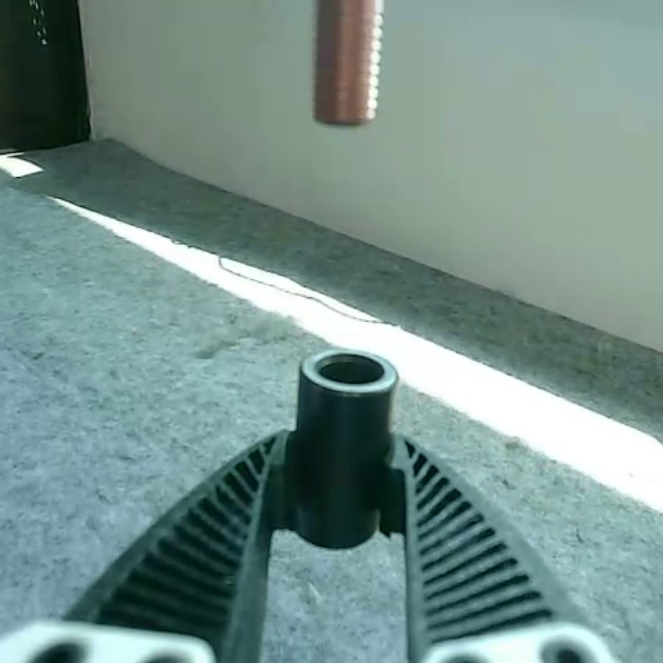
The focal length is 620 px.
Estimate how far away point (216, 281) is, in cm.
46.8
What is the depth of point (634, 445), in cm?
35.8
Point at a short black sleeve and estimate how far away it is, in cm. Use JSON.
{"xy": [346, 445], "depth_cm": 11.6}
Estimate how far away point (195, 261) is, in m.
0.49
